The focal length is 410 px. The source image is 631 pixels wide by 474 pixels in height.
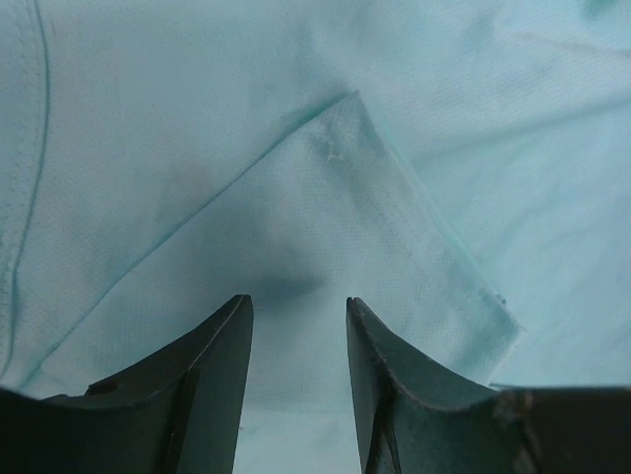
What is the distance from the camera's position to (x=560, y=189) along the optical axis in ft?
0.65

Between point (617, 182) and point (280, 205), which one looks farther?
point (617, 182)

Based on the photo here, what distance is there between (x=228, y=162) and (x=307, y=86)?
3.8 centimetres

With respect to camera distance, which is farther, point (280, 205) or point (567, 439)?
point (280, 205)

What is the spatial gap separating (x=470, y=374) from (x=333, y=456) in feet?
0.29

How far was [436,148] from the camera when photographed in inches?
6.58

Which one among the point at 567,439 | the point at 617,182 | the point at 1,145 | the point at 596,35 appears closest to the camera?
the point at 567,439

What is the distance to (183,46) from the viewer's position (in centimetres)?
12.7

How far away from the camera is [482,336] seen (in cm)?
22.0

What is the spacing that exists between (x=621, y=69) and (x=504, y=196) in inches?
3.04

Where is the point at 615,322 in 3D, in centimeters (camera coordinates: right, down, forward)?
(18.9, 5.4, 25.3)

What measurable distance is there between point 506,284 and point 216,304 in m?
0.15

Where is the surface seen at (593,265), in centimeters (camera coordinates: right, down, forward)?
(15.6, 1.6, 22.6)

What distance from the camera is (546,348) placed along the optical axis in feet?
0.79

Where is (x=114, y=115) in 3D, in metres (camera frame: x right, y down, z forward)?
(-0.063, -0.038, 0.128)

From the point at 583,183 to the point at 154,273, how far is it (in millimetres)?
203

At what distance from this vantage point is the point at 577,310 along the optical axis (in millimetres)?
236

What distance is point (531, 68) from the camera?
168 mm

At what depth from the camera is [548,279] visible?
218 mm

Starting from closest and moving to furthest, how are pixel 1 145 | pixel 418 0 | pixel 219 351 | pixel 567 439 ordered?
1. pixel 567 439
2. pixel 219 351
3. pixel 1 145
4. pixel 418 0

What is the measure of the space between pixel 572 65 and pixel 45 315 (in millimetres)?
232

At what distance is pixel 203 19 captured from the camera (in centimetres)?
12.6
